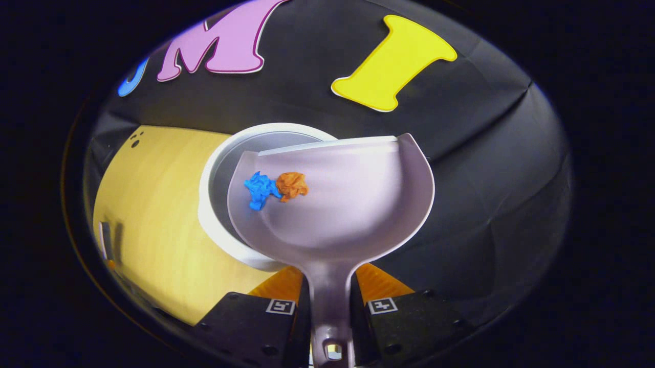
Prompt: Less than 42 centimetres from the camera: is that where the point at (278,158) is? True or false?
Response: True.

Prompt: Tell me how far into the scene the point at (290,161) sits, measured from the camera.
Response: ~18.8 centimetres.

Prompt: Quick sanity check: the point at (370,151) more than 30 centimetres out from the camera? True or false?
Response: False.

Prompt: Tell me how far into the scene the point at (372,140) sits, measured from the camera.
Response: ~17.9 centimetres.

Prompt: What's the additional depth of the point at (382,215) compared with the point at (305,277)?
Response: ~5.5 centimetres.

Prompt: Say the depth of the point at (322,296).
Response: ~8.8 centimetres.

